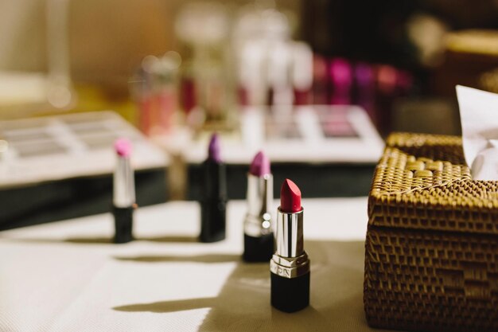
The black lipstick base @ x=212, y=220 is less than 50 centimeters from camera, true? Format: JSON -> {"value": false}
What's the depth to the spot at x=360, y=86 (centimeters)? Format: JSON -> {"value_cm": 86.0}
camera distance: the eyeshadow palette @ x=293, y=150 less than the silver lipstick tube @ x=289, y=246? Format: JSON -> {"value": false}
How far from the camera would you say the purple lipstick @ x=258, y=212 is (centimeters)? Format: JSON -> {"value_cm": 60.3}
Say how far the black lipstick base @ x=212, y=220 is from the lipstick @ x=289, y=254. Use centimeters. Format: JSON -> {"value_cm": 11.8}
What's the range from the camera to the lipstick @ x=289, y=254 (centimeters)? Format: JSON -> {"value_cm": 54.0}
